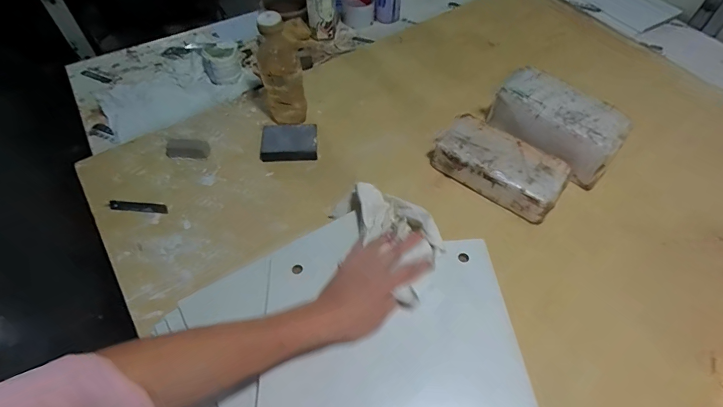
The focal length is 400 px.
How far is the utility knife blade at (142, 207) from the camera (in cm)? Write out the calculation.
Endpoints: (108, 204), (168, 209)
Real size ≈ 9.9 cm
Size in pixels = √((168 − 108)² + (209 − 204)²) = 60 px
Depth = focal length × real size ÷ size in pixels = 400 × 9.9 ÷ 60 = 66.0 cm
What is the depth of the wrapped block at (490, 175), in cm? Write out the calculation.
Endpoints: (439, 134), (558, 199)
Real size ≈ 23.1 cm
Size in pixels = √((558 − 439)² + (199 − 134)²) = 136 px
Depth = focal length × real size ÷ size in pixels = 400 × 23.1 ÷ 136 = 67.9 cm
